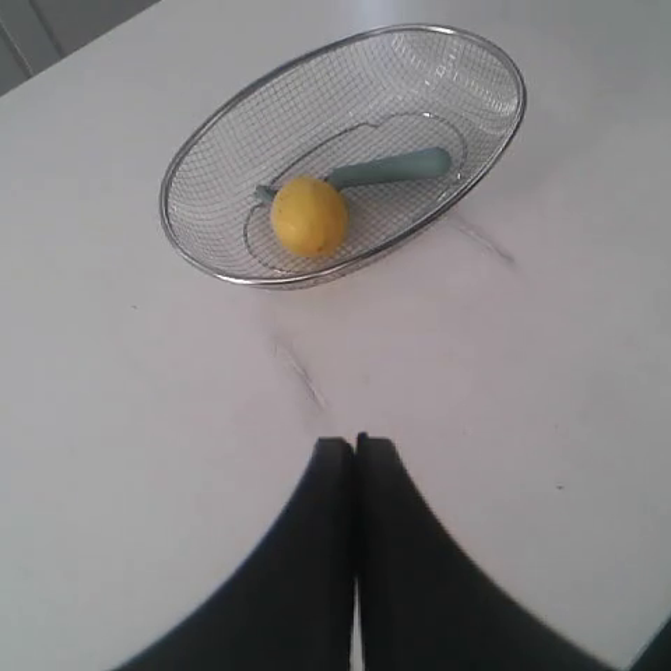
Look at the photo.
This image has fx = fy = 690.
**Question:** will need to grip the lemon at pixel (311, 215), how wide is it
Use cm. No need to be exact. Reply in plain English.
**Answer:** The lemon at pixel (311, 215) measures 6 centimeters across.

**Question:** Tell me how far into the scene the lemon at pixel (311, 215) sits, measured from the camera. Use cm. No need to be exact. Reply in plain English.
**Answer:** From where the picture was taken, the lemon at pixel (311, 215) is about 50 centimeters away.

